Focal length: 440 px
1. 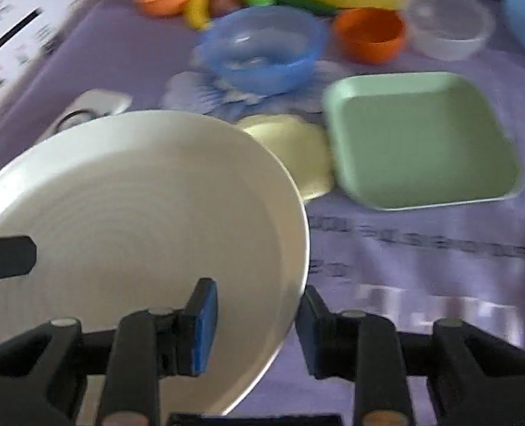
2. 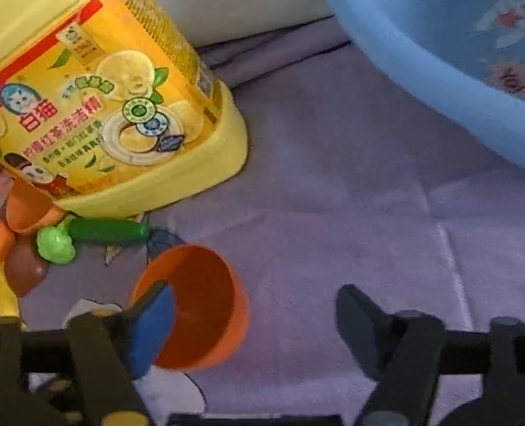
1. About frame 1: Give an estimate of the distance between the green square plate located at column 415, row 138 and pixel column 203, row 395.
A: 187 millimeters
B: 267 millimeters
B: 267 millimeters
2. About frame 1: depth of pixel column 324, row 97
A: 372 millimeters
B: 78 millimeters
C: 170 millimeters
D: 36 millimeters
A: 372 millimeters
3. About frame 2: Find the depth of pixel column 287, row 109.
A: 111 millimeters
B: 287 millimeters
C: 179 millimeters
B: 287 millimeters
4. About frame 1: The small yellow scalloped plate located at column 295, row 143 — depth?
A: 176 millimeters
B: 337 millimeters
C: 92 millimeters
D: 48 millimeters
B: 337 millimeters
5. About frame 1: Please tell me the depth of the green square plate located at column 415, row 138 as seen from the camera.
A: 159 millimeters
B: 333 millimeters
B: 333 millimeters
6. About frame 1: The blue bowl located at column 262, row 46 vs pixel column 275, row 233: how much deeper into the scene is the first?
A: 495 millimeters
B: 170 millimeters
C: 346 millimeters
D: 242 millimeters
D: 242 millimeters
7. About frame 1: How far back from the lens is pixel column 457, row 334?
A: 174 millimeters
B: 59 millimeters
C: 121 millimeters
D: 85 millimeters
D: 85 millimeters
